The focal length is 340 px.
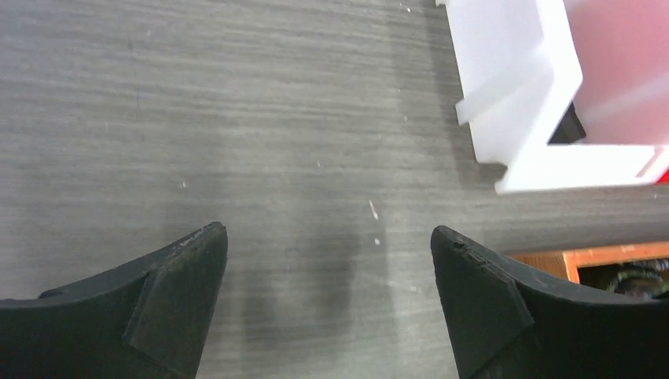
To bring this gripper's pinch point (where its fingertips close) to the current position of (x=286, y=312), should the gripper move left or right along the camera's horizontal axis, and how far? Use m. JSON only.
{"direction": "left", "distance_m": 0.021}

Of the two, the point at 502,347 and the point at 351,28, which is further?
the point at 351,28

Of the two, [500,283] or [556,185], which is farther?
[556,185]

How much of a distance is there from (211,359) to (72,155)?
0.114 m

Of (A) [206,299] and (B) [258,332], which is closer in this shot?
(A) [206,299]

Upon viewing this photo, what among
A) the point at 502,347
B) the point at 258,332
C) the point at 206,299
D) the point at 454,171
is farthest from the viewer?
the point at 454,171

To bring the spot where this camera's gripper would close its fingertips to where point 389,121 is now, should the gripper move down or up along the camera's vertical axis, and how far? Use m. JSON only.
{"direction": "up", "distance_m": 0.060}

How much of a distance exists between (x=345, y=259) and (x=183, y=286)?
0.300 feet

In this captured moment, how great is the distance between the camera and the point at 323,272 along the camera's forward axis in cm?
17.6

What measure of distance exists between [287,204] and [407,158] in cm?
7.8

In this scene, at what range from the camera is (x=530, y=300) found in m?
0.075

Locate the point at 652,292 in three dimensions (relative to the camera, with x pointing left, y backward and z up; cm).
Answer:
(-14.5, -15.3, -4.6)

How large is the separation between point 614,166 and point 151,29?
0.275 metres

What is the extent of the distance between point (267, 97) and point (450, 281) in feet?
0.438

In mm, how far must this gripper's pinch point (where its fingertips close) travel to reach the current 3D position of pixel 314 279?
37

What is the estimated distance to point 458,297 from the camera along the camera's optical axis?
11.8 centimetres

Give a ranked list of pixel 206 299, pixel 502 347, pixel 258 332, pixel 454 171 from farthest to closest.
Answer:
pixel 454 171
pixel 258 332
pixel 206 299
pixel 502 347

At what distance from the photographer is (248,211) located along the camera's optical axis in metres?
0.173

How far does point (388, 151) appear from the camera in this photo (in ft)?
0.663

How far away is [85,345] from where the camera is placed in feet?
0.212

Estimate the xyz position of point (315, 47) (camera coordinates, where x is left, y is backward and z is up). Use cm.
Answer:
(1.1, -20.6, 8.7)

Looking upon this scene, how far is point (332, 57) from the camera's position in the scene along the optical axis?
0.680 ft

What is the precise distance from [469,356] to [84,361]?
0.339ft

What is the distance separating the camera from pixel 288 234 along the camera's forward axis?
175 millimetres

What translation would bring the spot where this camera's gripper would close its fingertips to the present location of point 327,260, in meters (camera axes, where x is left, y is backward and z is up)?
(0.001, -0.028, -0.018)

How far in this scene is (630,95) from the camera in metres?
0.215

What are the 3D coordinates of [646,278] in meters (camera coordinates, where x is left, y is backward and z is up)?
(-0.147, -0.159, -0.041)
